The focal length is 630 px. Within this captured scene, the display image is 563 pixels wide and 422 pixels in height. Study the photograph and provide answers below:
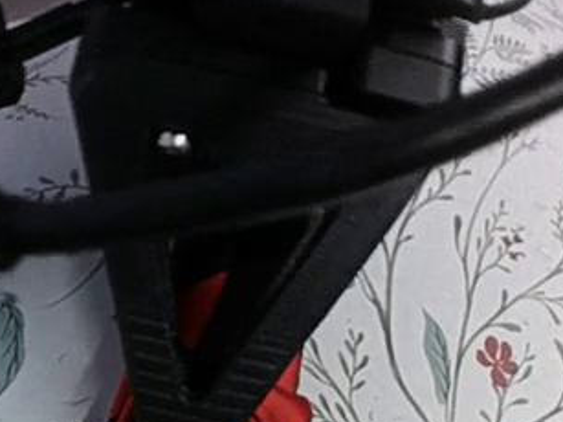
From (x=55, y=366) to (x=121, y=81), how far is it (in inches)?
3.09

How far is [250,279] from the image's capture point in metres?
0.125

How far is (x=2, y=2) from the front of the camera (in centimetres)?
12.7

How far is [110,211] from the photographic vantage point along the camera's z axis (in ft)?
0.213

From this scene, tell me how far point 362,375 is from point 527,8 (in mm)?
256

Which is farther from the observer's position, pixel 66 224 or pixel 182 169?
pixel 182 169

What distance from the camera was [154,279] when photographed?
11.6cm

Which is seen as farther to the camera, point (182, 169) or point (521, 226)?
point (521, 226)

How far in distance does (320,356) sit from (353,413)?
0.018 meters

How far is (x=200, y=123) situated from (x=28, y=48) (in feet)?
0.184

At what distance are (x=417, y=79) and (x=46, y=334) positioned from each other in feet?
0.362

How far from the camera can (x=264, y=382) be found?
0.394ft

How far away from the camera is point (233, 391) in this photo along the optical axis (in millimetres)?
119

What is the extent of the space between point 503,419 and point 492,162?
0.103 meters

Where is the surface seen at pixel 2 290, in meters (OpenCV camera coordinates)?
(-0.074, 0.021, 0.154)

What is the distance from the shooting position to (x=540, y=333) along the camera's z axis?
0.192m

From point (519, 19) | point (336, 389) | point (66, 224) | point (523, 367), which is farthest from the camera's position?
point (519, 19)

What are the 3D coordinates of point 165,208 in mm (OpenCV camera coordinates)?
(-12, 0, 64)

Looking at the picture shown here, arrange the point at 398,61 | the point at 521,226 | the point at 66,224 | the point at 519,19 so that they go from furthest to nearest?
the point at 519,19
the point at 521,226
the point at 398,61
the point at 66,224

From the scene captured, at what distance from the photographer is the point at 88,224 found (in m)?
0.065

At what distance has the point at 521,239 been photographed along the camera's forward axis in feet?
0.704

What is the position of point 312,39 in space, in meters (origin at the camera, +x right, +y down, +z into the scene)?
(0.006, -0.028, 0.099)

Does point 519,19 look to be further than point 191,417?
Yes
